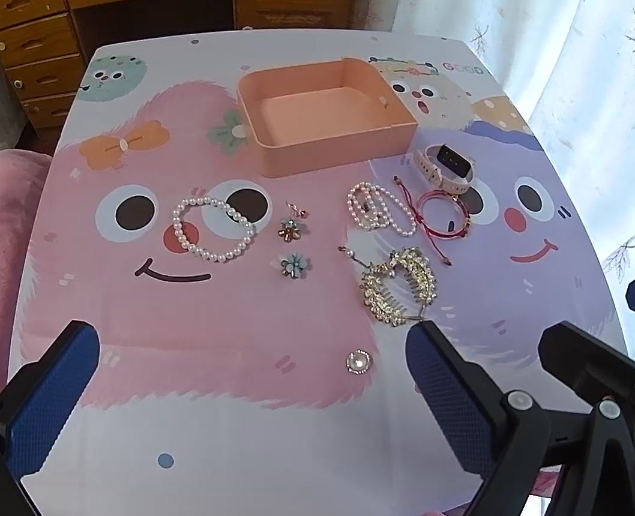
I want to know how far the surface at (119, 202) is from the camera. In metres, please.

Relative to the camera, the surface at (119, 202) sits at a depth of 0.336 m.

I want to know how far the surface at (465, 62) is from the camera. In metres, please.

Relative to the camera, the surface at (465, 62) sits at a depth of 0.544 m.

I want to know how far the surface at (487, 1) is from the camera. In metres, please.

Relative to the camera, the surface at (487, 1) sits at a depth of 0.473 m.

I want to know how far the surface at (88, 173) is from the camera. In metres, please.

Relative to the camera, the surface at (88, 173) sits at a depth of 0.346 m.

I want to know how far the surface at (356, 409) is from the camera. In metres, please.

Relative to the camera, the surface at (356, 409) sits at a depth of 0.283 m.

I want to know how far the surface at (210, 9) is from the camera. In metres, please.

Relative to the camera, the surface at (210, 9) sits at a depth of 0.901 m.

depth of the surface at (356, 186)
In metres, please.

The depth of the surface at (356, 186) is 0.371 m.

